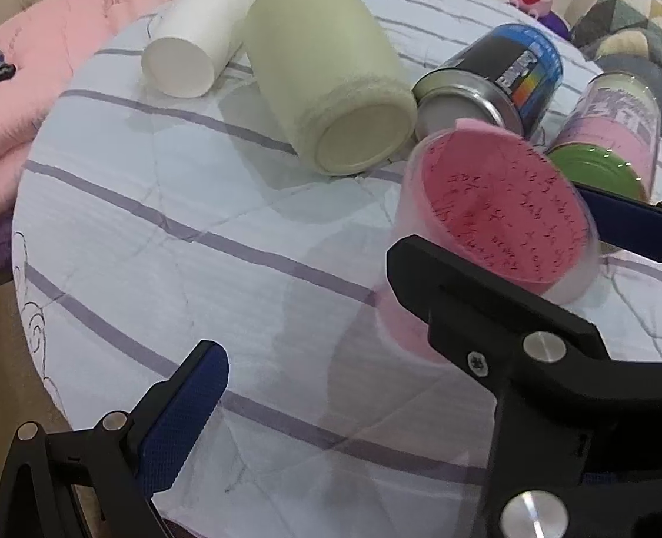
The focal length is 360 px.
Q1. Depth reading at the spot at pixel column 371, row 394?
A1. 128 millimeters.

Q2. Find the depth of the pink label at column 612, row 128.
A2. 125 millimeters.

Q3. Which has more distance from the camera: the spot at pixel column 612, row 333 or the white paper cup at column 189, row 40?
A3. The white paper cup at column 189, row 40.

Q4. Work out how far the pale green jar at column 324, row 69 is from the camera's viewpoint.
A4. 137 millimeters.

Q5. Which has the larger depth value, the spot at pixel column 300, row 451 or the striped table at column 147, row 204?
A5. The striped table at column 147, row 204.

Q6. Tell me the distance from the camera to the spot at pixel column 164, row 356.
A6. 132 millimeters.

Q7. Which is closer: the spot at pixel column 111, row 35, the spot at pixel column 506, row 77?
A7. The spot at pixel column 506, row 77.

